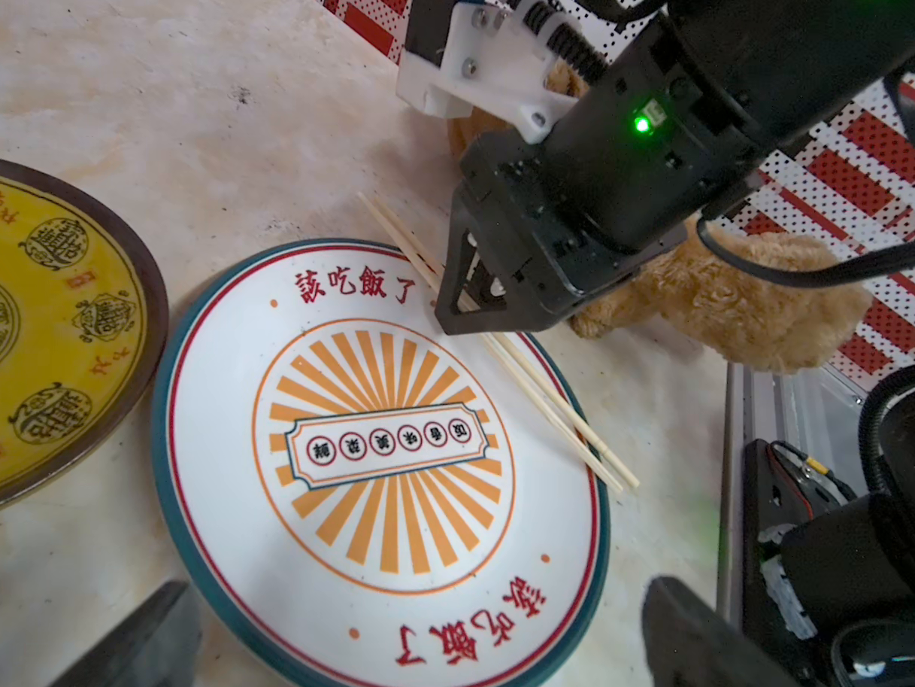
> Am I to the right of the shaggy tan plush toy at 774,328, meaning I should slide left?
no
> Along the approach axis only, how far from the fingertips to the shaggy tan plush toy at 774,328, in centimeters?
About 16.8 centimeters along the axis.
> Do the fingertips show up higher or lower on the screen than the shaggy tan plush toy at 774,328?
In the 2D image, the fingertips appear lower than the shaggy tan plush toy at 774,328.
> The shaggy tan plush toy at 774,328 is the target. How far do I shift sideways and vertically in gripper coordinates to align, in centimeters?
Go 18.2 centimeters right and 3.4 centimeters down.
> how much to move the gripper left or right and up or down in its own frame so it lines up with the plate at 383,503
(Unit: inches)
It's 0.6 inches left and 2.7 inches down.
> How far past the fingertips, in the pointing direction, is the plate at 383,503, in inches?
That'd be 3.5 inches.
